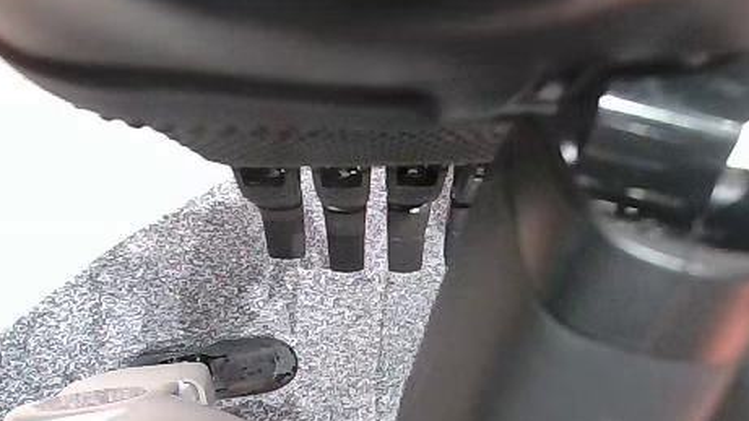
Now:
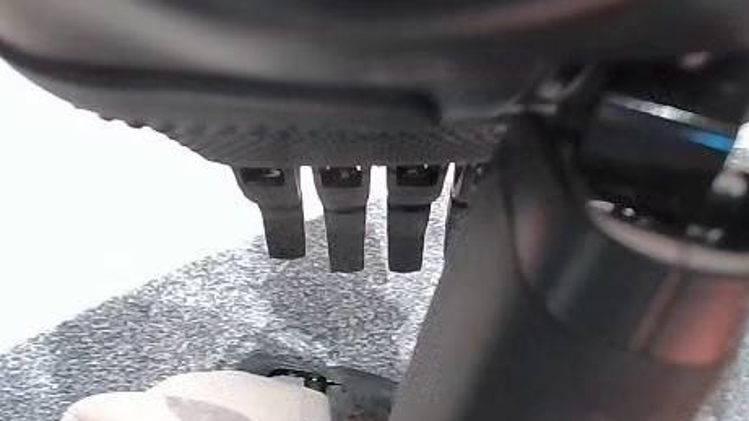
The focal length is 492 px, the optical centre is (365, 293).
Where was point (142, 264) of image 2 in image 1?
[6, 306]
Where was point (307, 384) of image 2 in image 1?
[191, 365]
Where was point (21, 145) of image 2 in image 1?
out of view
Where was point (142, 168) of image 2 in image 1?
out of view
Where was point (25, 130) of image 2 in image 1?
out of view
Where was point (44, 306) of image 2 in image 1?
out of view
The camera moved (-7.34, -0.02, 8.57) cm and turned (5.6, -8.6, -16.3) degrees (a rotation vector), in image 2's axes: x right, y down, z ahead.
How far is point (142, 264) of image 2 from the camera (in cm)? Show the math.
In image 1: (6, 306)
Lens distortion: small
With the camera's turn undone = (6, 306) rotated by (-5.6, 8.6, 16.3) degrees = (112, 268)
Disparity in x = 112 − 142 = -30 px
Pixels from centre = 112 − 365 = -253 px
Depth = (focal length × move right − pixels from centre × move ahead) ÷ disparity = (492 × (-7.34) − (-253) × 8.57) ÷ (-30) = (-3611.28 − (-2168.21)) ÷ (-30) = -1443.07 ÷ (-30) = 48.1 cm
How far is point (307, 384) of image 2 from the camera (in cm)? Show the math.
In image 1: (191, 365)
Lens distortion: small
With the camera's turn undone = (191, 365) rotated by (-5.6, 8.6, 16.3) degrees = (248, 370)
Disparity in x = 248 − 307 = -59 px
Pixels from centre = 248 − 365 = -117 px
Depth = (focal length × move right − pixels from centre × move ahead) ÷ disparity = (492 × (-7.34) − (-117) × 8.57) ÷ (-59) = (-3611.28 − (-1002.69)) ÷ (-59) = -2608.59 ÷ (-59) = 44.2 cm
